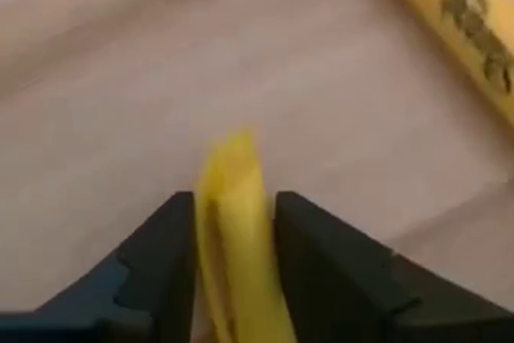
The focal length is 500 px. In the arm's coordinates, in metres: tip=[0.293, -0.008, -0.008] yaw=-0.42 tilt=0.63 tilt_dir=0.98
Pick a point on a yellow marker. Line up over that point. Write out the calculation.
Yellow marker: at (233, 253)
Going straight down, the gripper lands at: (239, 218)
Offset right in the image ≈ -0.003 m
Offset up in the image ≈ -0.008 m
Image right, in the arm's axes = (cos(yaw), sin(yaw)) = (cos(-0.42), sin(-0.42)) = (0.913, -0.408)
Image up, in the arm's axes = (-sin(yaw), cos(yaw)) = (0.408, 0.913)
Move = offset right · image right + offset up · image up = -0.003 · (0.913, -0.408) + (-0.008) · (0.408, 0.913) = (-0.006, -0.006) m
New position = tip + move = (0.293, -0.008) + (-0.006, -0.006) = (0.287, -0.014) m
Length of the move = √((-0.006)² + (-0.006)²) = 0.008 m
Lined up before moving (within 0.02 m)? 0.008 < 0.02, so yes
